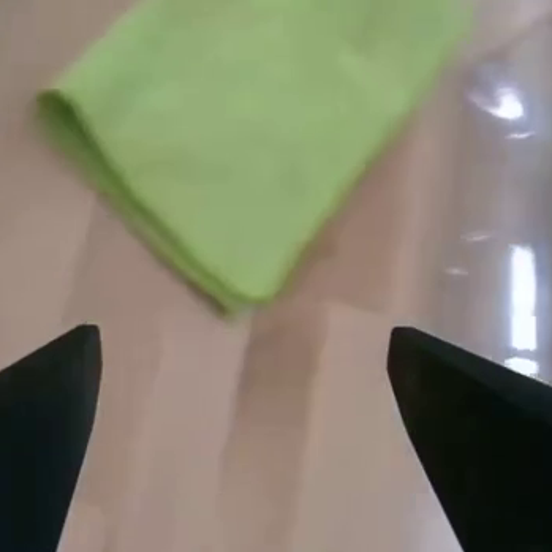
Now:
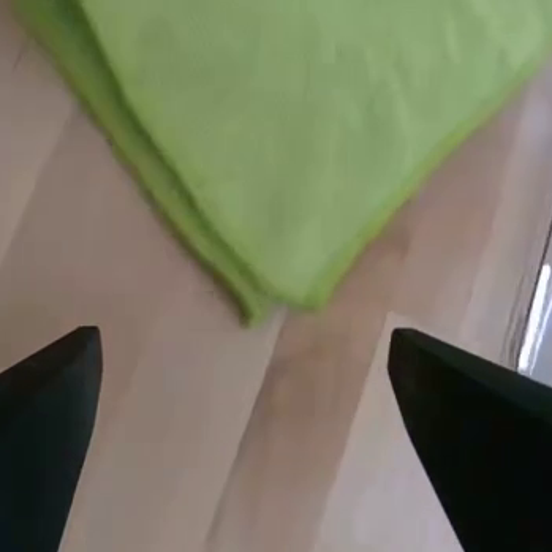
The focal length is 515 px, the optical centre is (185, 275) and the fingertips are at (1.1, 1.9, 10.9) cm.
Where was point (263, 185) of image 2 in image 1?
[223, 226]
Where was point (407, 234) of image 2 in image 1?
[333, 243]
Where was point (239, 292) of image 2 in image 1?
[218, 298]
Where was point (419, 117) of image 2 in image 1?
[327, 163]
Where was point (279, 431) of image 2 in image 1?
[257, 395]
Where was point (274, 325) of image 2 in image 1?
[246, 317]
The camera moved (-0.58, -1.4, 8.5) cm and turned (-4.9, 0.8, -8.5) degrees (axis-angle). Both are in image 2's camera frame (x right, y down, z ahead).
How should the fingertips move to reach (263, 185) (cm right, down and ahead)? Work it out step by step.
In image 1: (223, 226)
Lens distortion: small
With the camera's turn undone = (223, 226) rotated by (4.9, -0.8, 8.5) degrees = (226, 187)
Parallax in x = 226 - 263 = -37 px
Pixels from centre = 226 - 185 = 41 px
Depth = (focal length * move right - pixels from centre * move ahead) / parallax = (515 * (-0.58) - 41 * 8.5) / (-37) = (-298.7 - 348.5) / (-37) = -647.2 / (-37) = 17.5 cm
Right of the camera = (x - centre x) * depth / focal length = (263 - 185) * 17.5 / 515 = 2.7 cm
Down from the camera = (y - centre y) * depth / focal length = (185 - 275) * 17.5 / 515 = -3.1 cm
Offset = (right, down, depth) - fingertips = (2.7, -3.1, 17.5) - (1.1, 1.9, 10.9) = (1.6, -5.0, 6.6) cm
If I closed now, would that point be between the fingertips? no
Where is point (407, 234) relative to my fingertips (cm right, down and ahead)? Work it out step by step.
In image 1: (333, 243)
Lens distortion: small
With the camera's turn undone = (333, 243) rotated by (4.9, -0.8, 8.5) degrees = (333, 221)
Parallax in x = 333 - 407 = -74 px
Pixels from centre = 333 - 185 = 148 px
Depth = (focal length * move right - pixels from centre * move ahead) / parallax = (515 * (-0.58) - 148 * 8.5) / (-74) = (-298.7 - 1258) / (-74) = -1556.7 / (-74) = 21.0 cm
Right of the camera = (x - centre x) * depth / focal length = (407 - 185) * 21.0 / 515 = 9.1 cm
Down from the camera = (y - centre y) * depth / focal length = (234 - 275) * 21.0 / 515 = -1.7 cm
Offset = (right, down, depth) - fingertips = (9.1, -1.7, 21.0) - (1.1, 1.9, 10.9) = (8.0, -3.6, 10.1) cm
If I closed now, would that point be between the fingertips? no
